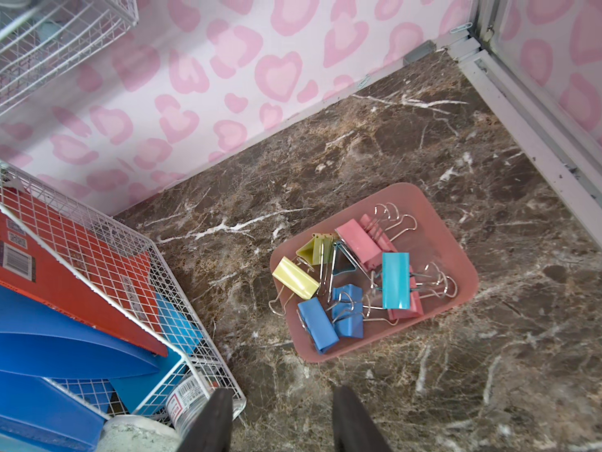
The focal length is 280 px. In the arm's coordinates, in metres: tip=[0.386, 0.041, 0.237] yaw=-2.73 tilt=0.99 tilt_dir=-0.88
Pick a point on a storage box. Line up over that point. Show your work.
Storage box: pixel (453, 273)
Going straight down, the gripper lands at: (366, 399)
Error right in the picture ~ 0.101 m
Error up in the picture ~ 0.106 m
Picture right, in the arm's axes = (cos(yaw), sin(yaw)) = (cos(-2.73), sin(-2.73)) = (-0.916, -0.400)
Picture up, in the arm's axes = (-sin(yaw), cos(yaw)) = (0.400, -0.916)
Move = error right * picture right + error up * picture up = 0.101 * (-0.916, -0.400) + 0.106 * (0.400, -0.916) = (-0.050, -0.137) m
Goal = tip + move = (0.386, 0.041) + (-0.050, -0.137) = (0.336, -0.096) m
Distance to move = sqrt((-0.050)**2 + (-0.137)**2) = 0.146 m
Lined up before the move (within 0.02 m)? 0.146 >= 0.02, so no
